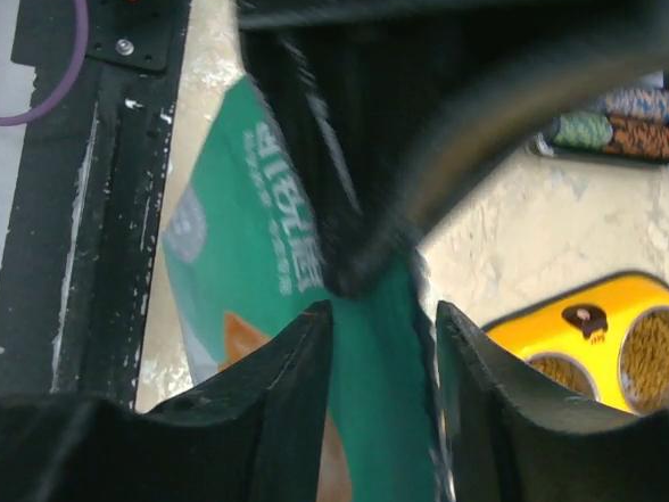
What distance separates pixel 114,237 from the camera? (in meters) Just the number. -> 0.451
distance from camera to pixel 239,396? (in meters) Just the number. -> 0.080
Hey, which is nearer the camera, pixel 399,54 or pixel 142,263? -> pixel 399,54
